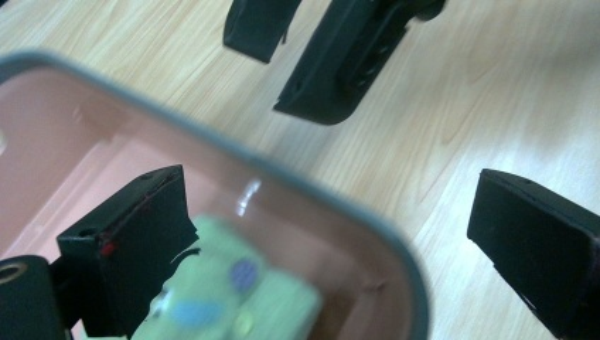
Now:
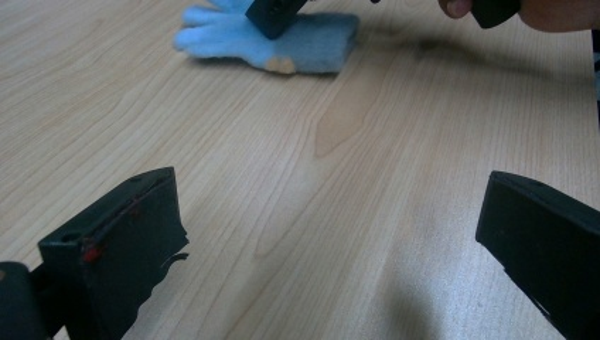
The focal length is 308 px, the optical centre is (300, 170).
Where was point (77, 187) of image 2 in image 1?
hidden
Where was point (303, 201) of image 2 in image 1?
[466, 110]
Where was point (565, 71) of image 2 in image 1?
out of view
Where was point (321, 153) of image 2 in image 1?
[473, 79]
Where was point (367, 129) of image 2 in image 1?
[503, 61]
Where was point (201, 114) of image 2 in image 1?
hidden
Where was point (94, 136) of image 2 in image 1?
hidden
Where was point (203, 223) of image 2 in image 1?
[406, 123]
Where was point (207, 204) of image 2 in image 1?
[405, 112]
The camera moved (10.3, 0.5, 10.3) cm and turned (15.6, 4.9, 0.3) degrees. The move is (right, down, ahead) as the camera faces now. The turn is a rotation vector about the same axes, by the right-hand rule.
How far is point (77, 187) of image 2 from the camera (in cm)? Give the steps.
In image 1: hidden, so can't triangulate
Depth ≈ 15.0 cm
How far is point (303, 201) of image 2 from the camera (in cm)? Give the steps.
In image 1: (466, 110)
Lens distortion: small
Without the rotation = (466, 110) rotated by (-15.6, -4.9, -0.3) degrees = (431, 195)
Disparity in x = 431 - 303 = 128 px
Pixels from centre = 431 - 300 = 131 px
Depth = (focal length · move right - pixels from centre · move ahead) / disparity = (308 · 10.3 - 131 · 10.3) / 128 = (3172.4 - 1349.3) / 128 = 1823.1 / 128 = 14.2 cm
